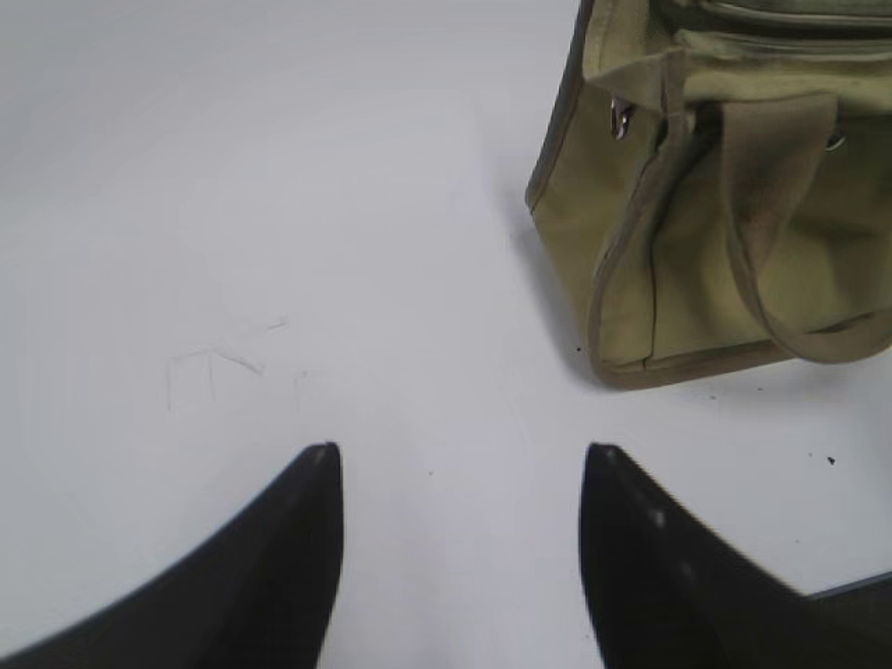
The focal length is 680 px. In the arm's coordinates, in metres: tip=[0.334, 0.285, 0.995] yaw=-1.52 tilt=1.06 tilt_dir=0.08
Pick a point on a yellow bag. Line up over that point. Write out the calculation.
Yellow bag: at (697, 225)
Going straight down, the gripper lands: below the picture
Gap right in the picture ≈ 0.109 m
Gap up in the picture ≈ 0.188 m
Picture right, in the arm's axes = (cos(yaw), sin(yaw)) = (cos(-1.52), sin(-1.52)) = (0.051, -0.999)
Picture up, in the arm's axes = (-sin(yaw), cos(yaw)) = (0.999, 0.051)
Move = gap right × picture right + gap up × picture up = 0.109 × (0.051, -0.999) + 0.188 × (0.999, 0.051) = (0.193, -0.099) m
Goal = tip + move = (0.334, 0.285) + (0.193, -0.099) = (0.527, 0.186) m
Length of the move = √(0.193² + (-0.099)²) = 0.217 m
Already lined up (within 0.02 m)? 0.217 ≥ 0.02, so no
